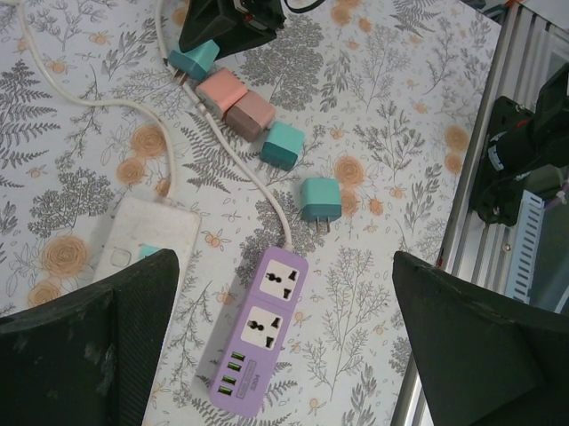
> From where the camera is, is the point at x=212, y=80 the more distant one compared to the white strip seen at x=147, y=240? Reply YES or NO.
YES.
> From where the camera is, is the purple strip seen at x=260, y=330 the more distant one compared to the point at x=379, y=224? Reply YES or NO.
NO.
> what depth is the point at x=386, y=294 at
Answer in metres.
Approximately 0.409 m.
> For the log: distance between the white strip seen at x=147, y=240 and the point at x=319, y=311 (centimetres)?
Approximately 19.7 cm.
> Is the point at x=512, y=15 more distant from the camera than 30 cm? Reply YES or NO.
YES.
